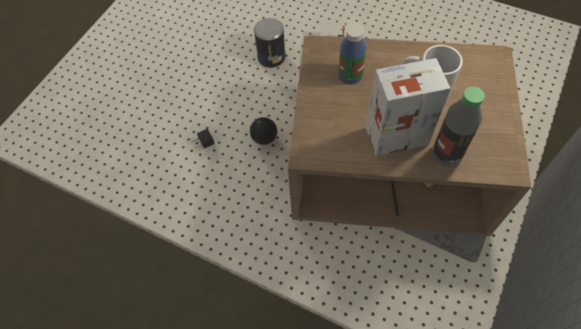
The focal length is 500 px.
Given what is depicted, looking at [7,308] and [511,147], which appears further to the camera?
[7,308]

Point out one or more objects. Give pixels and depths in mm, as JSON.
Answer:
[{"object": "ball", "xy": [263, 131], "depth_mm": 1152}, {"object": "plug", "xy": [204, 138], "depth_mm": 1188}, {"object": "bottle", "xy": [352, 55], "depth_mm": 923}, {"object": "can", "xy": [270, 42], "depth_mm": 1235}]

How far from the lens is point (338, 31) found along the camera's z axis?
4.180 ft

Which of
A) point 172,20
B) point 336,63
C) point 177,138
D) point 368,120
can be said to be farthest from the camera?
point 172,20

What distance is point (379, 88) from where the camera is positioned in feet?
2.628

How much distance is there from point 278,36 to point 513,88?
0.551 meters

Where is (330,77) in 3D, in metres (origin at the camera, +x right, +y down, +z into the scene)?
(0.080, -0.173, 1.006)

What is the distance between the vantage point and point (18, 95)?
7.949 ft

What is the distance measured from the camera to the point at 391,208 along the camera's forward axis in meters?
1.094

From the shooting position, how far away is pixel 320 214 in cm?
109.3

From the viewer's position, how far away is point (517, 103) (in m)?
0.958

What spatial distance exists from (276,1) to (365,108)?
2.038 ft

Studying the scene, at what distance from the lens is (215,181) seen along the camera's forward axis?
45.63 inches

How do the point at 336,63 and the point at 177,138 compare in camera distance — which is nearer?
the point at 336,63

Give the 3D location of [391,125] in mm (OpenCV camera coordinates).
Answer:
(167, -64, 834)

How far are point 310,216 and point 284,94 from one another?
346mm

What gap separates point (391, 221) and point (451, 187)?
161mm

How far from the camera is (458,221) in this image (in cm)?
107.4
